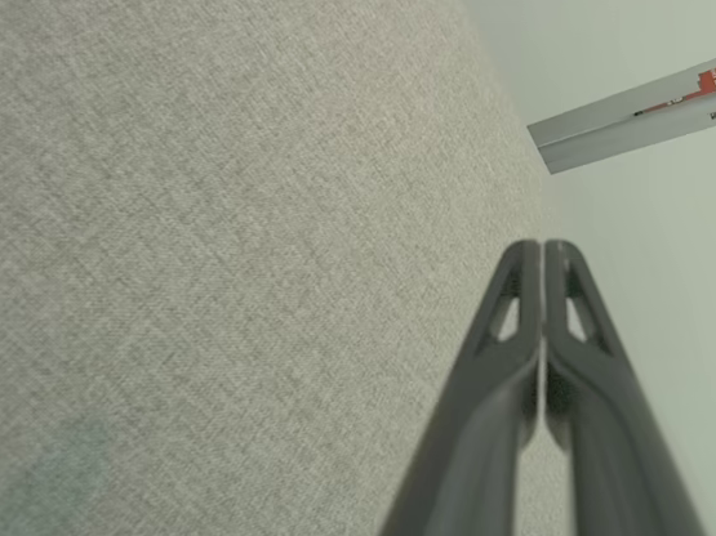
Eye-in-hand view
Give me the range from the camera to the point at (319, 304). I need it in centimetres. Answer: Around 21.5 centimetres
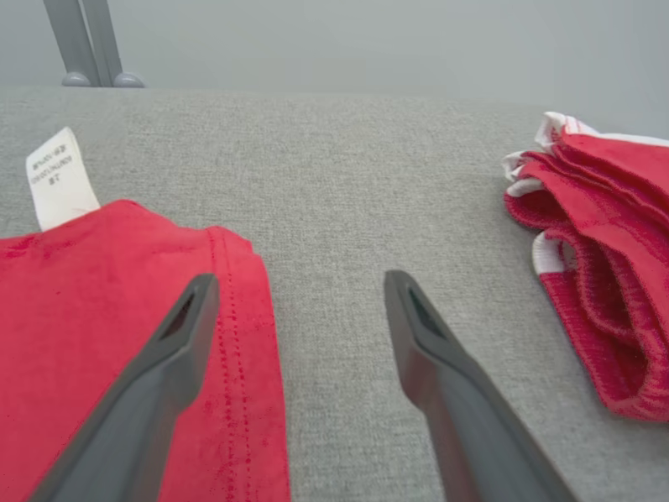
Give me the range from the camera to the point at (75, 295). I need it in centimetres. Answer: Around 13.4 centimetres
